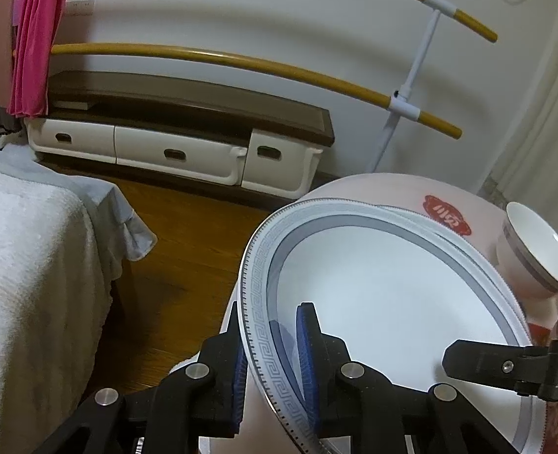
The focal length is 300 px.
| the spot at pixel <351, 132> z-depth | 146.4 cm |
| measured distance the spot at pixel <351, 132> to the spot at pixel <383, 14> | 62.7 cm |
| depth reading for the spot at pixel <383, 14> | 105.8 cm |
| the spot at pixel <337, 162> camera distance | 158.1 cm |
